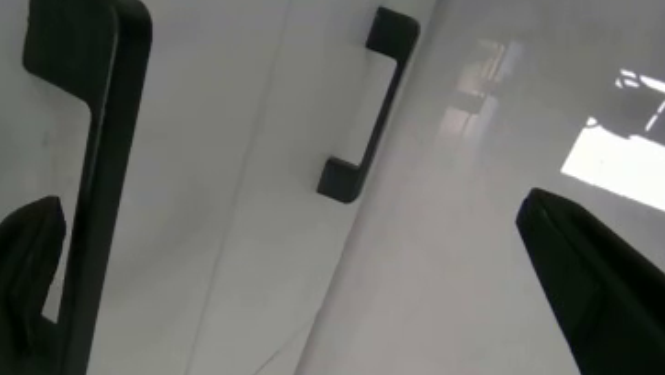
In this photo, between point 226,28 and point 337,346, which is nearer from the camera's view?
point 226,28

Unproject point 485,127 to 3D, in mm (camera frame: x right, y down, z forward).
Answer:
(122, -46, 514)

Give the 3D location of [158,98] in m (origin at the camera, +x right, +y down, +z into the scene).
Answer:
(-0.054, -0.028, 0.186)

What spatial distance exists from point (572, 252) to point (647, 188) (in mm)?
405

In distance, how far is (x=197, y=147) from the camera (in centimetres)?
22.1

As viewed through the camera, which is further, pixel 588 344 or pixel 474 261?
pixel 474 261

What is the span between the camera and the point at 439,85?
0.519 m

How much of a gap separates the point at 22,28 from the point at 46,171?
36 millimetres

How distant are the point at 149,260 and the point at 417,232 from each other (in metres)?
0.359

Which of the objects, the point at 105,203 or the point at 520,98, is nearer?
the point at 105,203

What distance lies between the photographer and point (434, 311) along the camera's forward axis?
21.91 inches

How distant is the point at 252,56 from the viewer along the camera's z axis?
236 mm

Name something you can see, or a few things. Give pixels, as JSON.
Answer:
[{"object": "handle", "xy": [89, 188]}]

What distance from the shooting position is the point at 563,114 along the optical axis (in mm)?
493

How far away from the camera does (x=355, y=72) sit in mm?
358

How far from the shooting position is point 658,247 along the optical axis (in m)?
0.486

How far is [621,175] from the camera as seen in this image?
48.6cm

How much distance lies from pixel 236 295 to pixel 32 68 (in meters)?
0.213
